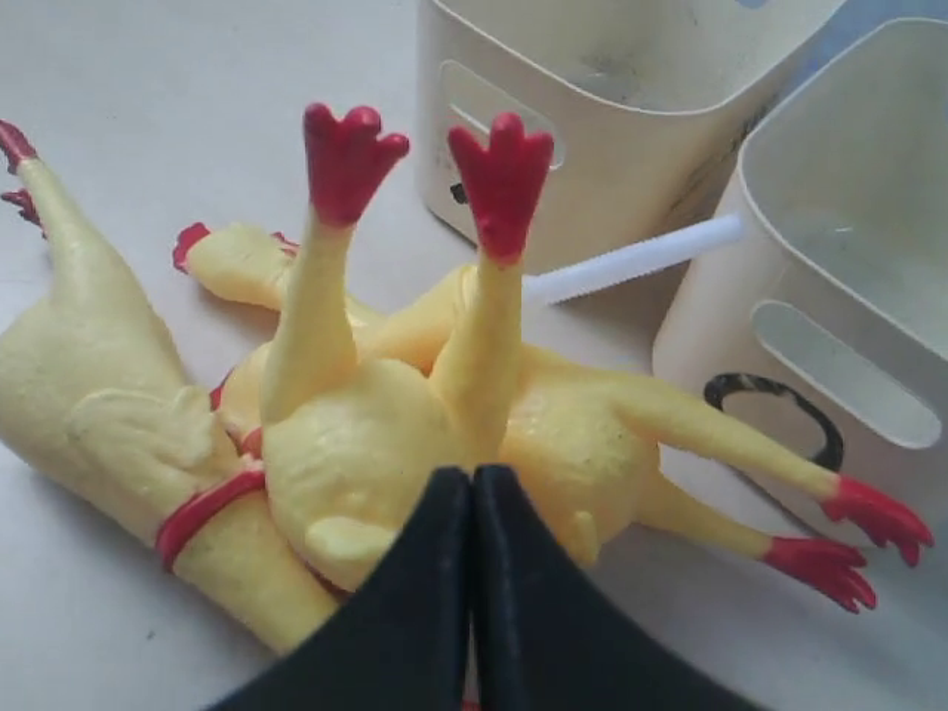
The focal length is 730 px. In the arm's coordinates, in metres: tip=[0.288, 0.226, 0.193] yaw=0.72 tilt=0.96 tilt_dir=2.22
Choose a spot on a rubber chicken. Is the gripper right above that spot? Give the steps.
Rubber chicken: at (104, 411)
Spot straight below the gripper: (398, 704)
Offset right in the image ≈ -0.116 m
Offset up in the image ≈ 0.083 m
Image right, in the arm's axes = (cos(yaw), sin(yaw)) = (cos(0.72), sin(0.72)) = (0.752, 0.659)
Image up, in the arm's axes = (-sin(yaw), cos(yaw)) = (-0.659, 0.752)
Move = offset right · image right + offset up · image up = -0.116 · (0.752, 0.659) + 0.083 · (-0.659, 0.752) = (-0.142, -0.014) m
New position = tip + move = (0.288, 0.226) + (-0.142, -0.014) = (0.146, 0.212) m
Length of the move = √((-0.142)² + (-0.014)²) = 0.143 m
Lined up (within 0.02 m)? 0.143 ≥ 0.02, so no
